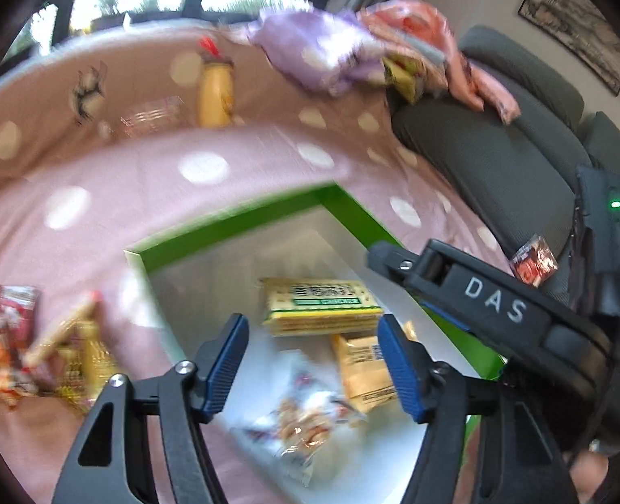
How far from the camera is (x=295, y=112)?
0.496 metres

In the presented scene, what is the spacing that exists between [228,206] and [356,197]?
0.650 ft

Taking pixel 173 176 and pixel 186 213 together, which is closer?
pixel 186 213

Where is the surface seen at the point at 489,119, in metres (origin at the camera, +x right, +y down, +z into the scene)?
(0.520, -0.391, 0.507)

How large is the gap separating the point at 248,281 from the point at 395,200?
0.312m

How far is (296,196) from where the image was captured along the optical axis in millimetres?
220

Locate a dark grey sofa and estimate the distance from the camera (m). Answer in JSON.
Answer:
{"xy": [490, 153], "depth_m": 0.513}

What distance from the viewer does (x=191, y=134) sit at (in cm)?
34.2

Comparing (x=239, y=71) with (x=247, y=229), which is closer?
(x=247, y=229)

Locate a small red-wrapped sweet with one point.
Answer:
[534,260]

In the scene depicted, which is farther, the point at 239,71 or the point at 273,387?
the point at 239,71

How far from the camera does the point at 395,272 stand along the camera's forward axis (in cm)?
12.0

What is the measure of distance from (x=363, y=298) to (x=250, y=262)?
112mm

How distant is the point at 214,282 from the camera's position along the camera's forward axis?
8.26 inches

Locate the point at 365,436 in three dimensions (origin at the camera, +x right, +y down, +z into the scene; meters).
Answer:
(0.045, 0.153, 0.160)

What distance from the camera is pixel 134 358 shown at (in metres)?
0.145

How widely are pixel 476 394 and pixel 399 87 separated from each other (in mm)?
792

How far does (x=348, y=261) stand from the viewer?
0.272 metres

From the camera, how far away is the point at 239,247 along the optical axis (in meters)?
0.237
